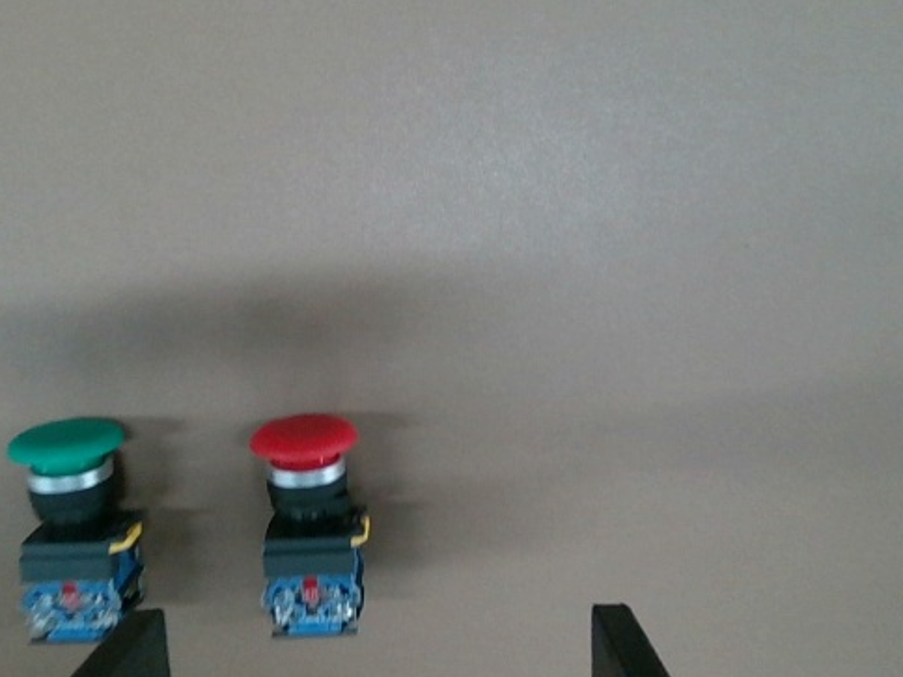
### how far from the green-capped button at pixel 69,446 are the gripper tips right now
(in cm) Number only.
15

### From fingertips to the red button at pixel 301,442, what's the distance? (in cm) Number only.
11

